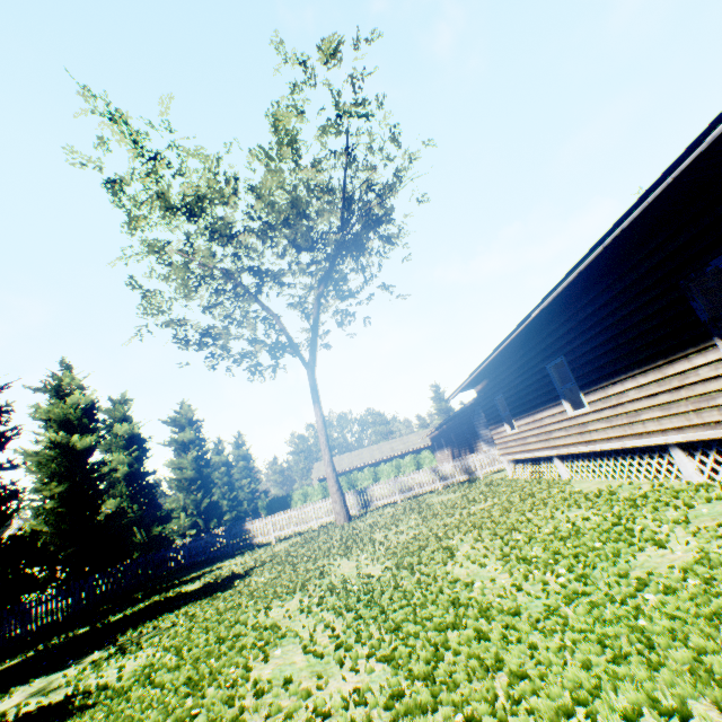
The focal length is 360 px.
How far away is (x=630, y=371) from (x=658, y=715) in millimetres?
6956

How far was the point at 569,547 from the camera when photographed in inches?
218

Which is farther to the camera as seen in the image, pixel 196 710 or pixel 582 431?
pixel 582 431

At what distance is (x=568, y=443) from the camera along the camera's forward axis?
10914 millimetres

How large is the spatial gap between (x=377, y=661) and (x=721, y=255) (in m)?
7.27

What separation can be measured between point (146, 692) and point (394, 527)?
891 cm

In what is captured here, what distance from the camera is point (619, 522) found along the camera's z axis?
602cm

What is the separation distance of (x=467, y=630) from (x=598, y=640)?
1.31 m

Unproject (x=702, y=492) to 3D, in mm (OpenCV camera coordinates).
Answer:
(5779, 2226, 6113)

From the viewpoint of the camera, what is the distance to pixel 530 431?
43.0 feet

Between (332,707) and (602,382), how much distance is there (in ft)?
27.7

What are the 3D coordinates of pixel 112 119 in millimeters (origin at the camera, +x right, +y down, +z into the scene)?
(-10503, -10217, 15242)

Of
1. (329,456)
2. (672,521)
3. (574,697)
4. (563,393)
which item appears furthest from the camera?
(329,456)

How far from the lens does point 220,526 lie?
33.3m

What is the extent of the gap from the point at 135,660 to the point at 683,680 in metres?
8.29

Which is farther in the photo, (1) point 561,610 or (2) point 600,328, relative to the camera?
(2) point 600,328

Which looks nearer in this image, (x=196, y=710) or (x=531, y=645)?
(x=531, y=645)

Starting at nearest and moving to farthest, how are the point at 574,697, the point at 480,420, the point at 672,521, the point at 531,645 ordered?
1. the point at 574,697
2. the point at 531,645
3. the point at 672,521
4. the point at 480,420

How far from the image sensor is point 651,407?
24.4ft

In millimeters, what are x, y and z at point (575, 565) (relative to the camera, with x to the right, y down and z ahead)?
(2963, 2823, 4977)

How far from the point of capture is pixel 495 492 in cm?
1276

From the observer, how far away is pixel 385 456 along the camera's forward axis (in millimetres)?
48031

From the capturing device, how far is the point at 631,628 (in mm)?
3219
